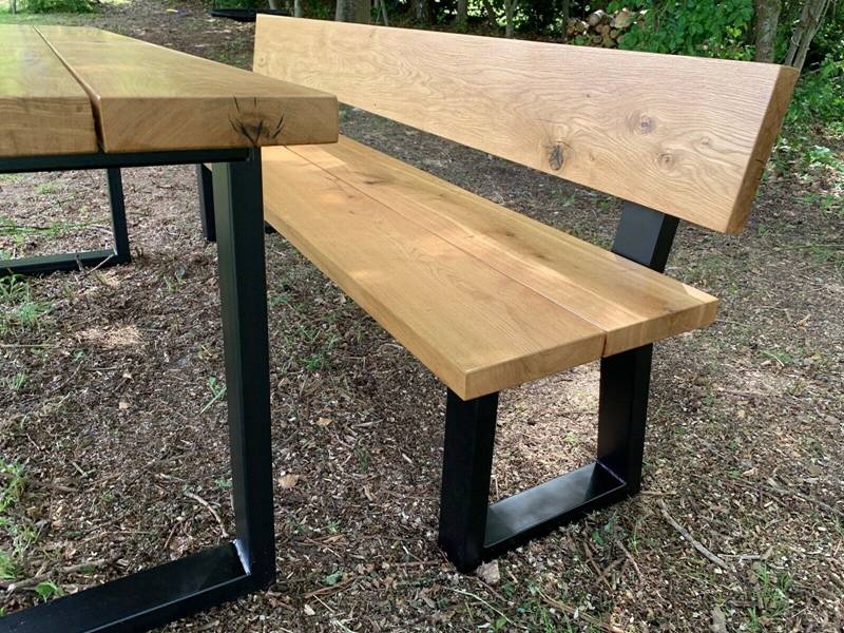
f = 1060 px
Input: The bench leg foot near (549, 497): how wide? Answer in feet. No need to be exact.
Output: about 1 ft
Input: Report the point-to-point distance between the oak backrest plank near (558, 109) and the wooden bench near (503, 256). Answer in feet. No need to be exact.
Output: about 1 ft
